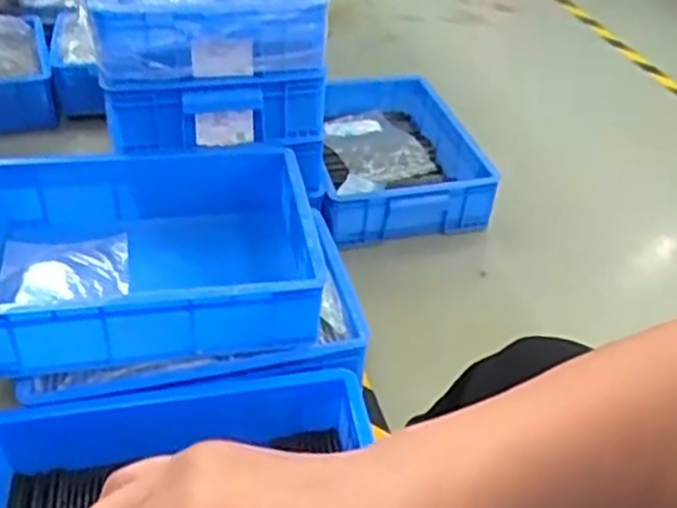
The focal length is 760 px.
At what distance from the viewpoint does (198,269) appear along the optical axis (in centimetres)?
108.7

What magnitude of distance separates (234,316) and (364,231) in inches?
18.39

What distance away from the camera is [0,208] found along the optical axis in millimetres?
1103

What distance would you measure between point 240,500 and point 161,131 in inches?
38.16

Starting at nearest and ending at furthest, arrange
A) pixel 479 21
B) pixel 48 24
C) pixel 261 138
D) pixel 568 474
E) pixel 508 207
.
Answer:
pixel 568 474 < pixel 261 138 < pixel 508 207 < pixel 48 24 < pixel 479 21

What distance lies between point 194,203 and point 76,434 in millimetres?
393

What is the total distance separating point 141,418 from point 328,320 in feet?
0.87

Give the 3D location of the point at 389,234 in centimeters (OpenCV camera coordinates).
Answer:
(9.3, -3.5, 134.8)

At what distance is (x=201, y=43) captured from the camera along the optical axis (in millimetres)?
1073

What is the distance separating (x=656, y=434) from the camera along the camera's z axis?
1.014 ft

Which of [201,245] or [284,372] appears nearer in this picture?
[284,372]

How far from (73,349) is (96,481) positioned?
160mm

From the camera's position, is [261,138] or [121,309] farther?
[261,138]

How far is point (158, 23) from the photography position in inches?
41.08

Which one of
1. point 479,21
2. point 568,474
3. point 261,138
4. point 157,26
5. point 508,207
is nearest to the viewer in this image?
point 568,474

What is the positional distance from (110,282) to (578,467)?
852 mm

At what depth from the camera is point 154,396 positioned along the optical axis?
2.974ft

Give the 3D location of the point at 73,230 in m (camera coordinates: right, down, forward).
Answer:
(-0.384, -0.034, 1.152)

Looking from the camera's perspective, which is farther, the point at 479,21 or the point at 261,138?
the point at 479,21

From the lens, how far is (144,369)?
93.6cm

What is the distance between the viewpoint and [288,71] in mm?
1128

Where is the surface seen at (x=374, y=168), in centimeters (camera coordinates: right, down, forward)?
(7.1, -16.7, 148.4)

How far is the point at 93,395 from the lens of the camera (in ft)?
2.96
